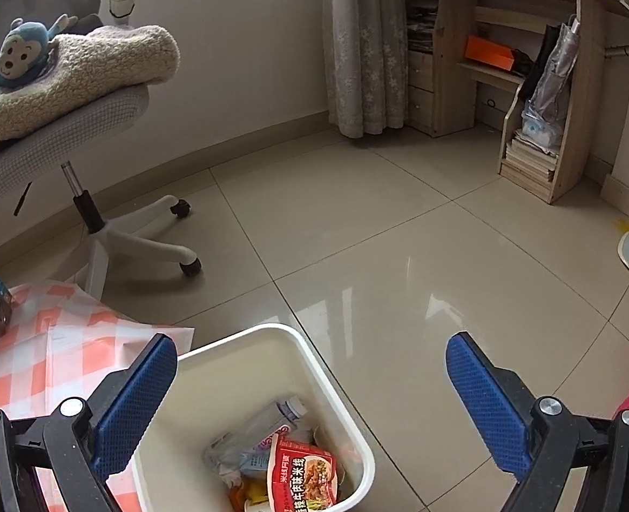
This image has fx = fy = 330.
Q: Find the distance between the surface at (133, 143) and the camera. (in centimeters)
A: It's about 113.4 cm away.
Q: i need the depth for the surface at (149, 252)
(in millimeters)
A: The surface at (149, 252) sits about 786 mm away.
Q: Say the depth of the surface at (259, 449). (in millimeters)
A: Depth: 417 mm.
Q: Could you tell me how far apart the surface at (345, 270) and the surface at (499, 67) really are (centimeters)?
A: About 102.8 cm, straight-line.
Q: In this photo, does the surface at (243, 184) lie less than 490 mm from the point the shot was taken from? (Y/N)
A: N
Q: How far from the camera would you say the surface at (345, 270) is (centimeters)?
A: Close to 81.0 cm.
